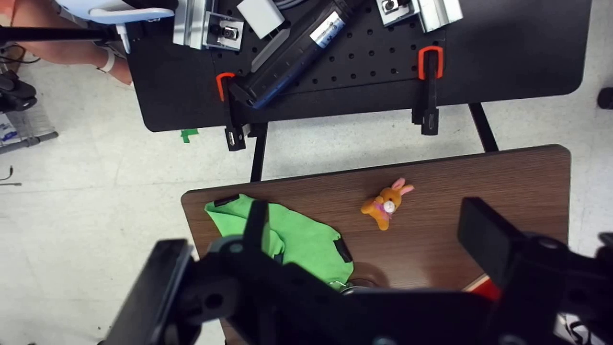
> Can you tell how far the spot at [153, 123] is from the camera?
63.5cm.
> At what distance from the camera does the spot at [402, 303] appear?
9.1cm.
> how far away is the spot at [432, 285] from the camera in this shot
62.7cm.
